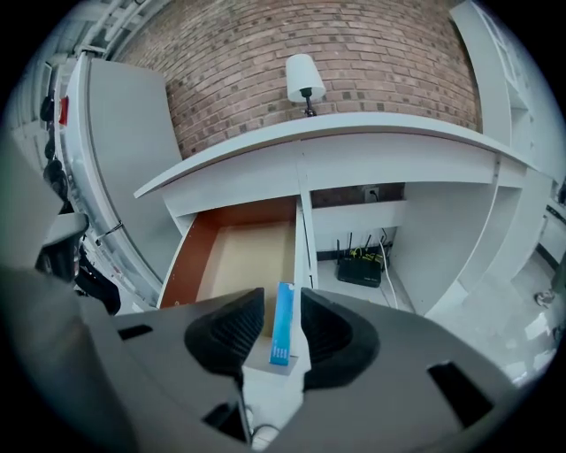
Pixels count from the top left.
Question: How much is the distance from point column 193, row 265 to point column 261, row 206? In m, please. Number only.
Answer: 0.230

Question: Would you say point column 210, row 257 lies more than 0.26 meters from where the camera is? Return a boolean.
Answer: true

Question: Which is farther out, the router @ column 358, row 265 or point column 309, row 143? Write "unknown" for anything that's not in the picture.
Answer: router @ column 358, row 265

